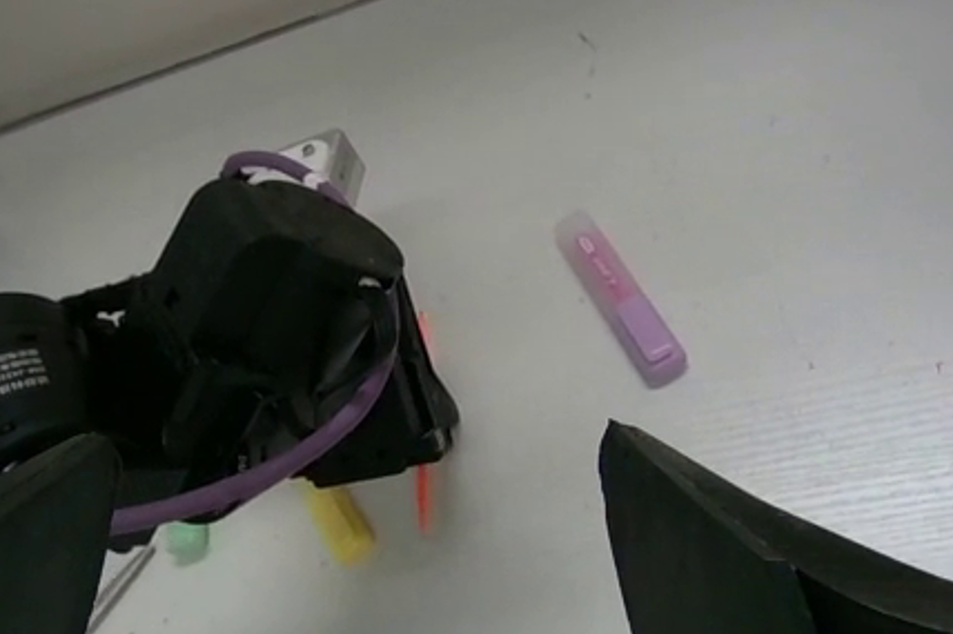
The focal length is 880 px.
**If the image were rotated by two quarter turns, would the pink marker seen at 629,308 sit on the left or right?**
left

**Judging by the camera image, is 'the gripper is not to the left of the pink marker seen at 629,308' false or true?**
false

